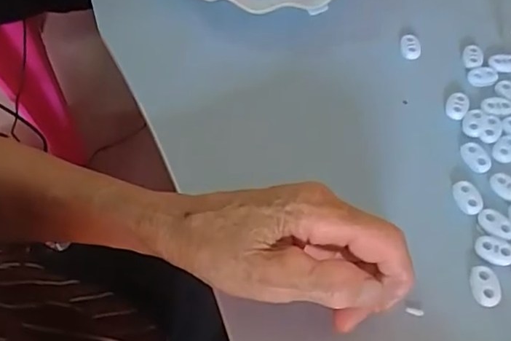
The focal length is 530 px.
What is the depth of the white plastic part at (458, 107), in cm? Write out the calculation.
Endpoints: (457, 92), (457, 120)
Physical size: about 2.0 cm
Size in pixels = 120 - 92 = 28 px
Depth = focal length * physical size / size in pixels = 530 * 2.0 / 28 = 37.9 cm
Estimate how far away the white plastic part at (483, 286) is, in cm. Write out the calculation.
Endpoints: (485, 265), (485, 307)
Physical size: about 2.3 cm
Size in pixels = 307 - 265 = 42 px
Depth = focal length * physical size / size in pixels = 530 * 2.3 / 42 = 29.0 cm
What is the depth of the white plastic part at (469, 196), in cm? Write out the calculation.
Endpoints: (467, 181), (467, 215)
Physical size: about 2.1 cm
Size in pixels = 215 - 181 = 34 px
Depth = focal length * physical size / size in pixels = 530 * 2.1 / 34 = 32.7 cm
